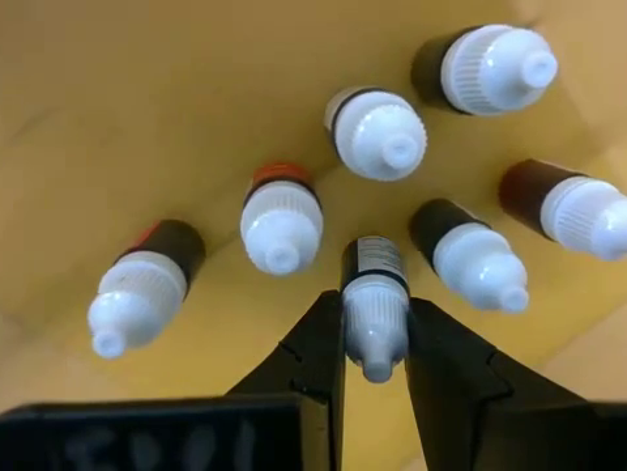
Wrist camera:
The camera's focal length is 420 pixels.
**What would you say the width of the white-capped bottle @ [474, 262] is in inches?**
0.7 inches

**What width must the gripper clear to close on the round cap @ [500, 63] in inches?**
0.6 inches

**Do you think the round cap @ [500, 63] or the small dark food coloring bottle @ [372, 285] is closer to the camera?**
the round cap

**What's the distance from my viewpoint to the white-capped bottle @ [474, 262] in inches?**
3.7 inches

